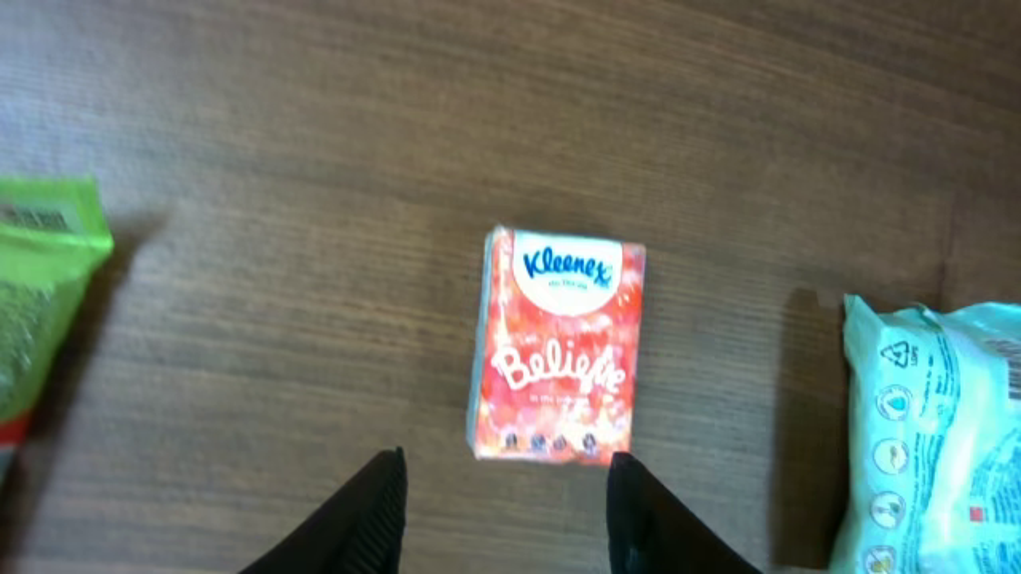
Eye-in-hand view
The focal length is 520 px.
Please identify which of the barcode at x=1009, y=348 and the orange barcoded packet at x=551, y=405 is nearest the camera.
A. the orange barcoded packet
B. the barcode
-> A. the orange barcoded packet
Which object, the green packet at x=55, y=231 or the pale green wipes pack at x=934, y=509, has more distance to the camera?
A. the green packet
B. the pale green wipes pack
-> B. the pale green wipes pack
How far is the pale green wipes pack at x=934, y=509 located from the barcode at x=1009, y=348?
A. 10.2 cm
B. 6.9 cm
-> B. 6.9 cm
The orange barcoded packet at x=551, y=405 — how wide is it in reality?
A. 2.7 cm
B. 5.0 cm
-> B. 5.0 cm
